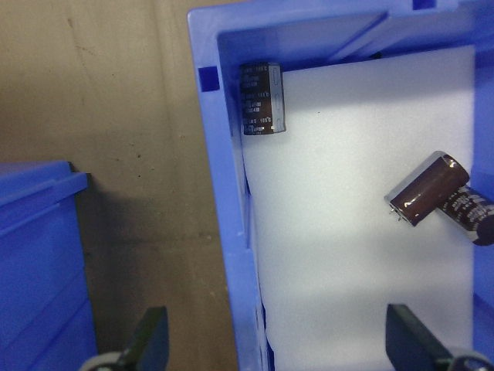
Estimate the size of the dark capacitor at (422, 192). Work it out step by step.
True size ≈ 5.1 cm
Edges: (399, 214), (456, 161)
Apparent size = √((456 − 399)² + (214 − 161)²) = 78 px
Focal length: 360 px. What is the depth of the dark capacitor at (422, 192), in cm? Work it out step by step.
Distance from the camera = focal length × true size ÷ apparent size = 360 × 5.1 ÷ 78 = 23.5 cm
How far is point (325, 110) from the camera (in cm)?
26.0
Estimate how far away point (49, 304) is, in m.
0.241
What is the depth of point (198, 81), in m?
0.153
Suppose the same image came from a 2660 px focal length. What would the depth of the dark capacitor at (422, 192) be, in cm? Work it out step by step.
Distance from the camera = focal length × true size ÷ apparent size = 2660 × 5.1 ÷ 78 = 173.9 cm
